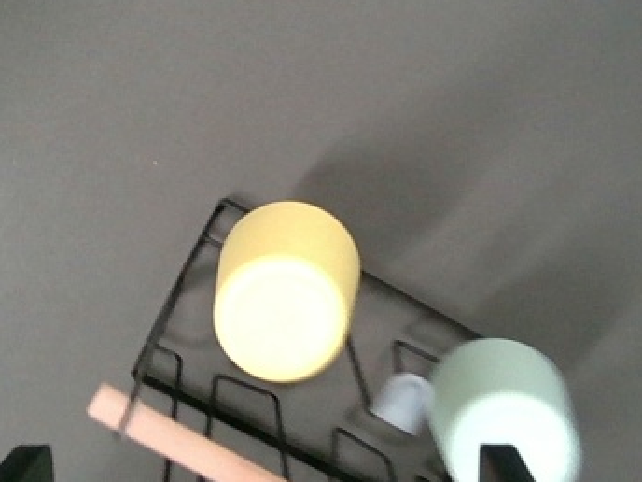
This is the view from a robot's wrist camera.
- Would pushing the yellow cup @ (286, 296) to the right, as seen from the camera, move it toward the mint cup @ (504, 419)?
Options: yes | no
- yes
- To line the yellow cup @ (286, 296) up horizontally with the mint cup @ (504, 419) in the image, which way should it not slide, right or left?
Options: left | right
- left
- Is it true that the part of the rack @ (176, 348) is anywhere but the left half of the image?
Options: no | yes
- no
